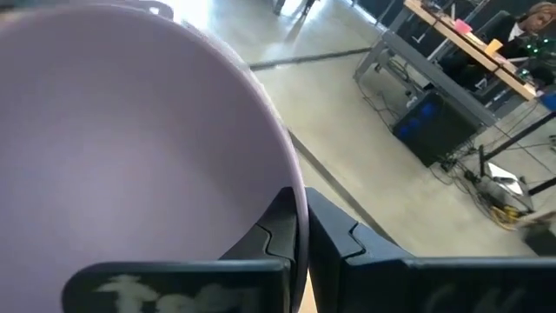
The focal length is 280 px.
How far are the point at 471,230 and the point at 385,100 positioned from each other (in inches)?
56.60

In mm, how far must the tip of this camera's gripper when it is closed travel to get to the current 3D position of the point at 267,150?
25

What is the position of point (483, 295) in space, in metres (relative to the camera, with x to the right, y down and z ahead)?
(0.027, 0.018, 0.036)

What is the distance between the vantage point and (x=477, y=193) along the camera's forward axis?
100.38 inches

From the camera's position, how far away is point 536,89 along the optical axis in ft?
7.39

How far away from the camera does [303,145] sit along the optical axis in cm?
192.0

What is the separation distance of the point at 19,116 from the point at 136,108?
0.04 meters

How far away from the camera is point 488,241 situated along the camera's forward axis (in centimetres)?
215.8

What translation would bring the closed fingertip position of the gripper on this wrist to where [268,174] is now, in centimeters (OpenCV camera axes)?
(-1.4, -1.1, 0.4)

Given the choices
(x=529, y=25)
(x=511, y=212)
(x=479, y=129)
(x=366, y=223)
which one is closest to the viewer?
(x=366, y=223)

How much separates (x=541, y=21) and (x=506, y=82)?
1098 mm

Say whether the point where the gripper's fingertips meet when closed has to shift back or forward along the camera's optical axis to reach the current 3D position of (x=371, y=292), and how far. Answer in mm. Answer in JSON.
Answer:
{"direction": "back", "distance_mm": 58}

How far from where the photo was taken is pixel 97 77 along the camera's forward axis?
11.4cm

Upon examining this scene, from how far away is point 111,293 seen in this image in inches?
1.40

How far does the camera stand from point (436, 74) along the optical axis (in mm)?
2505

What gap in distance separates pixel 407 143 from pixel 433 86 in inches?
24.30

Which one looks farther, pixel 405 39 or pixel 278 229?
pixel 405 39

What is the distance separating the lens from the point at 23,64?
10.6 cm

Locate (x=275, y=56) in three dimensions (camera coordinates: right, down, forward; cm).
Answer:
(-0.9, -86.3, 250.6)

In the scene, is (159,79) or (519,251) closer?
(159,79)

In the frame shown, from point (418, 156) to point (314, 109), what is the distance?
3.436ft

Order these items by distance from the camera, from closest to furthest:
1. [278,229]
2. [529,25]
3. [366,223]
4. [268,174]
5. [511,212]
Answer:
1. [278,229]
2. [268,174]
3. [366,223]
4. [511,212]
5. [529,25]

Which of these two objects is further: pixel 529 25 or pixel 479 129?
pixel 529 25

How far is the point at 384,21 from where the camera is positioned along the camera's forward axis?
4482 mm

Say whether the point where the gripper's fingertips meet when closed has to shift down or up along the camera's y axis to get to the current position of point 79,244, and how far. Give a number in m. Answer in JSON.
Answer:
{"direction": "down", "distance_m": 0.024}

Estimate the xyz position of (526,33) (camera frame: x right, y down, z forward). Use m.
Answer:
(2.346, -1.135, 2.637)

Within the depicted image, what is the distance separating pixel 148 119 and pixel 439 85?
2853mm
